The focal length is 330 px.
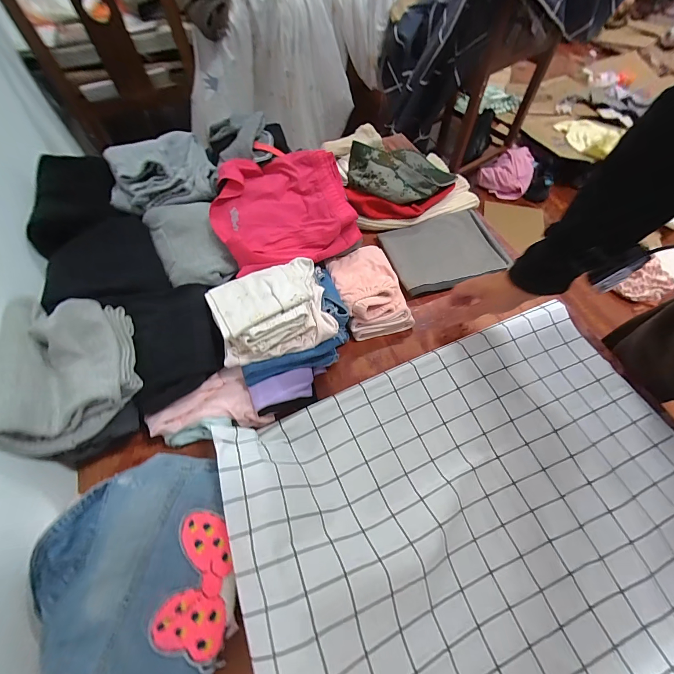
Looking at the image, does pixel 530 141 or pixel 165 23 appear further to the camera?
pixel 530 141

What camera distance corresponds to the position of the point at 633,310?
3.290ft

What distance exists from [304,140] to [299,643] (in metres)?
1.277

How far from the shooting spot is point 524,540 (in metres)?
0.446

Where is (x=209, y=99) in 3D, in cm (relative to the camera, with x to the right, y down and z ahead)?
(-41.1, -76.6, 105.4)

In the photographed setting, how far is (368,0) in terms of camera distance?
89.0 centimetres

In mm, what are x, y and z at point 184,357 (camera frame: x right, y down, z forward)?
(-223, 30, 479)

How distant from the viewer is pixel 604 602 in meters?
0.414

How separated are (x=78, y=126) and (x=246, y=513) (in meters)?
1.217

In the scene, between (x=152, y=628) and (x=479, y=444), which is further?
(x=479, y=444)

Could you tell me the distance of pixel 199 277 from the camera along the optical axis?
1.889 ft

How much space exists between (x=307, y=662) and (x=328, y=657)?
0.022 meters

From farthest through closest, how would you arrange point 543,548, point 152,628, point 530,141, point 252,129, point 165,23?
1. point 530,141
2. point 165,23
3. point 252,129
4. point 543,548
5. point 152,628

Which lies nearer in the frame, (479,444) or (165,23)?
(479,444)

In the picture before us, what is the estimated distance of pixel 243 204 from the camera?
0.606 m

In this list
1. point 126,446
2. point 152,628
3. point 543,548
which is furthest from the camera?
point 126,446

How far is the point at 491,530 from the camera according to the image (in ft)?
1.478

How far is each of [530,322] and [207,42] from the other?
1.158 metres

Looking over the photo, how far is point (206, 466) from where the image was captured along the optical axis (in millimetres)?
467

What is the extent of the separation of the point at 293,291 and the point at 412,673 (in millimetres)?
492

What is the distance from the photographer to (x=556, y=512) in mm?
457

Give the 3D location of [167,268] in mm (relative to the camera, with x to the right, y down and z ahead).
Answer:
(-318, -129, 613)

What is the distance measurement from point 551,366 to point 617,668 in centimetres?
38.5
